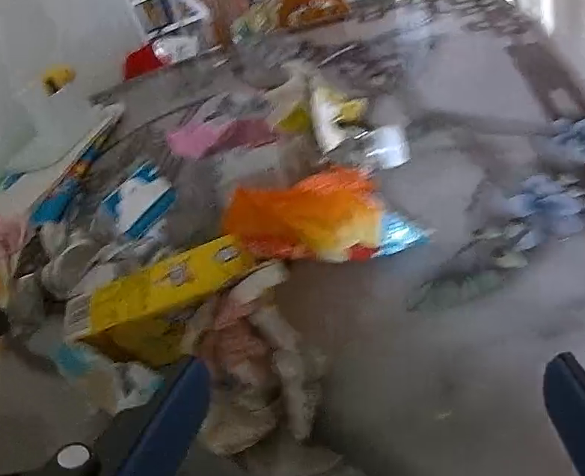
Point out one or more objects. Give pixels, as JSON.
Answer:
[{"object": "patterned glass-topped table", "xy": [456, 364]}]

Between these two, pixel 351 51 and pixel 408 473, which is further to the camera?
pixel 351 51

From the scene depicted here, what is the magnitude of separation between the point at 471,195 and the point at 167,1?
115.1 cm

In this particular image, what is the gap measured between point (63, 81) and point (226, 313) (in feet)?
1.879

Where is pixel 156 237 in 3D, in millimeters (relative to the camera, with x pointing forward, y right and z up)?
(326, -99, 0)

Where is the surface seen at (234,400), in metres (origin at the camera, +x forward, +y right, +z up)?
(0.217, -0.031, -0.079)

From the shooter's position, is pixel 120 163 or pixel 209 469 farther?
pixel 120 163

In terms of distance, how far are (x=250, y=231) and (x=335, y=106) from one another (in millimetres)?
114

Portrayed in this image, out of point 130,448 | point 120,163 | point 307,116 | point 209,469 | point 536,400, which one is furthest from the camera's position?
point 120,163

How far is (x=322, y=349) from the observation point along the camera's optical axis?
268 millimetres

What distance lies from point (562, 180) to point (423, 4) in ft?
1.673

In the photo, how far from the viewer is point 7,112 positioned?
74.4cm

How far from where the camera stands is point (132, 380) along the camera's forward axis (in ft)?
0.785

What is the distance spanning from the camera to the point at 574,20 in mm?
2105

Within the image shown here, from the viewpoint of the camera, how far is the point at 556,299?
0.753 feet

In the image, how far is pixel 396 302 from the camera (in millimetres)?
272

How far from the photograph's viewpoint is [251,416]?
22.0cm

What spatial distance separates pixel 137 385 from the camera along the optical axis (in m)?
0.238
